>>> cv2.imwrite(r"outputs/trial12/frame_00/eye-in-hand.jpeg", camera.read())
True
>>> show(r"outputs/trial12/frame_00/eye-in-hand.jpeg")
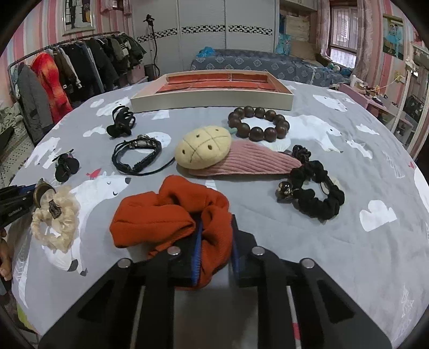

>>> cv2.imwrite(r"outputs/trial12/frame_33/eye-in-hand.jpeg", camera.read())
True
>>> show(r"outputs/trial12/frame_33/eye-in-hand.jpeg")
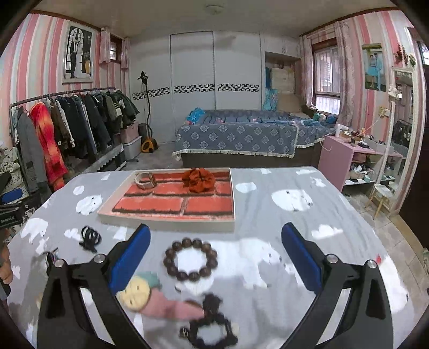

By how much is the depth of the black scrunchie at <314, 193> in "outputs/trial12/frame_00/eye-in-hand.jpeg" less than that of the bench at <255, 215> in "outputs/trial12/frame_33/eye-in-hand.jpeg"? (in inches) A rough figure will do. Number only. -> 9
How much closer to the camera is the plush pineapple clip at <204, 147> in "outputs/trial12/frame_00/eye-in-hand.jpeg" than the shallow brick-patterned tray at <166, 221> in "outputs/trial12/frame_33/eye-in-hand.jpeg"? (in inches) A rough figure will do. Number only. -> 7
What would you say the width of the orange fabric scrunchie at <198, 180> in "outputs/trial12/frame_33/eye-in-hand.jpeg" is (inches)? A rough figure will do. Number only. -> 4
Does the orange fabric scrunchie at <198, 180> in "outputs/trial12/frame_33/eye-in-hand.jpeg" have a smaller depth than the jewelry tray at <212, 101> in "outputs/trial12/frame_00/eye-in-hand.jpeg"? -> no
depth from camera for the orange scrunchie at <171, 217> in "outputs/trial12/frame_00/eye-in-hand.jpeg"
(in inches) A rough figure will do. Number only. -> 4
